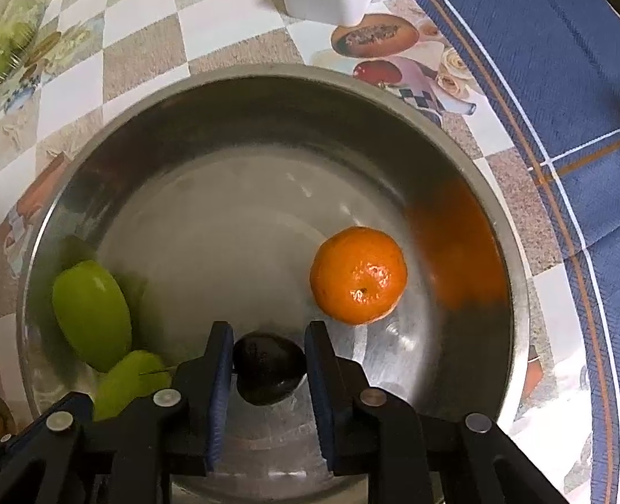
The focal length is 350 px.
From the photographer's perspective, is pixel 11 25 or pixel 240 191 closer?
pixel 240 191

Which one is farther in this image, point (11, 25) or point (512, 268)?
point (11, 25)

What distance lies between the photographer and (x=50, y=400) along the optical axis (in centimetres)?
13.4

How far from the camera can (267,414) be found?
147mm

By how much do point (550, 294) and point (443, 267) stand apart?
2.39 inches

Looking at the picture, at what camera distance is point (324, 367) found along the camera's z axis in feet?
0.31

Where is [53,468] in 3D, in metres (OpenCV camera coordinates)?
(-0.048, 0.044, 0.045)

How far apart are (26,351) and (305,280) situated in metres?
0.15

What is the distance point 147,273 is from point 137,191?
4.5 centimetres

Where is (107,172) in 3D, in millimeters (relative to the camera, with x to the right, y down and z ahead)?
(-104, -42, 157)

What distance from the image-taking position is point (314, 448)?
141 mm

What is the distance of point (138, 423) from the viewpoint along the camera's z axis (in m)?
0.07

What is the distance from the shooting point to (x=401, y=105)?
0.430ft

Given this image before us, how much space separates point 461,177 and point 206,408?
0.12m

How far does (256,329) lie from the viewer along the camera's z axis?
0.15m

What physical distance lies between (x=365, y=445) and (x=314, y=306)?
8.6 cm

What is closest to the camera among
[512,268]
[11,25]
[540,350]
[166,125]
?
[512,268]

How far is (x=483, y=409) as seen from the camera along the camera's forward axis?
11.2 cm

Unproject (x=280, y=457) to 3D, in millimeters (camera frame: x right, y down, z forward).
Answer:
(-11, 95, 142)

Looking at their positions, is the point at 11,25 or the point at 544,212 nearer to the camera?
the point at 544,212

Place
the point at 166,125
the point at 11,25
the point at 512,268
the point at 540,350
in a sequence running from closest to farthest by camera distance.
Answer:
the point at 512,268 → the point at 540,350 → the point at 166,125 → the point at 11,25

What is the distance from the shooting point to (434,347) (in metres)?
0.14

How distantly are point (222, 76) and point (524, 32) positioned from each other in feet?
0.64
